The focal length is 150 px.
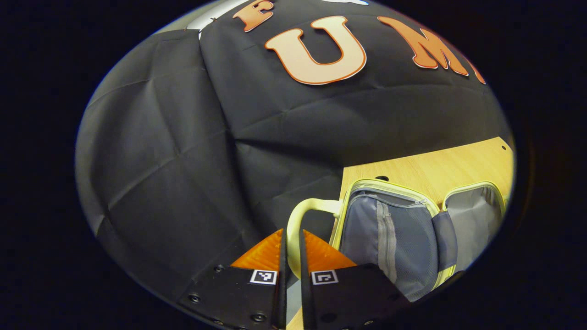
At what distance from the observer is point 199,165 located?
497mm

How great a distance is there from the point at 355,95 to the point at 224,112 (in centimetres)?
55.0

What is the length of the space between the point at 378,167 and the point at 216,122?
0.739 m

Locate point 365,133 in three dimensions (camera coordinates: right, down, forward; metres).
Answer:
(0.273, -0.144, 0.490)

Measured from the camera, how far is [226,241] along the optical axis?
1.635ft

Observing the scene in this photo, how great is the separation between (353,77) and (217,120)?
1.913ft

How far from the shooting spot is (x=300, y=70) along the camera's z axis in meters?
0.394

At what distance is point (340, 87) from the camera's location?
0.400m

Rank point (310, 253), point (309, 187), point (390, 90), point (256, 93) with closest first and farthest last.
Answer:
1. point (310, 253)
2. point (390, 90)
3. point (256, 93)
4. point (309, 187)

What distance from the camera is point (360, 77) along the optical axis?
0.354 metres

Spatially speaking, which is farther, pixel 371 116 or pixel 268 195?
pixel 268 195

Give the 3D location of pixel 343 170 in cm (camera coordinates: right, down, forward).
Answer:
(23.0, 1.5, 63.5)

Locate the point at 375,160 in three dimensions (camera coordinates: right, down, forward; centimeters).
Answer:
(35.5, -3.5, 55.7)

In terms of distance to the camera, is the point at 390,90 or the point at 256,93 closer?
the point at 390,90

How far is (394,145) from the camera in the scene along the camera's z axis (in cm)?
48.3

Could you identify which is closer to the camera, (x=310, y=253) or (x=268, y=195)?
(x=310, y=253)

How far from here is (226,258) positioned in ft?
1.524

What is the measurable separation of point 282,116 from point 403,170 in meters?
0.529

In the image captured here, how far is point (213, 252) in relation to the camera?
43.0cm

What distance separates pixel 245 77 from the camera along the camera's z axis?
455 mm

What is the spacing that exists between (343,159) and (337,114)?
0.724 feet

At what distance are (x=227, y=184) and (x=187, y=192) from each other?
184 mm

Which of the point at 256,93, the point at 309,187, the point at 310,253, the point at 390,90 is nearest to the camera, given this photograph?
the point at 310,253
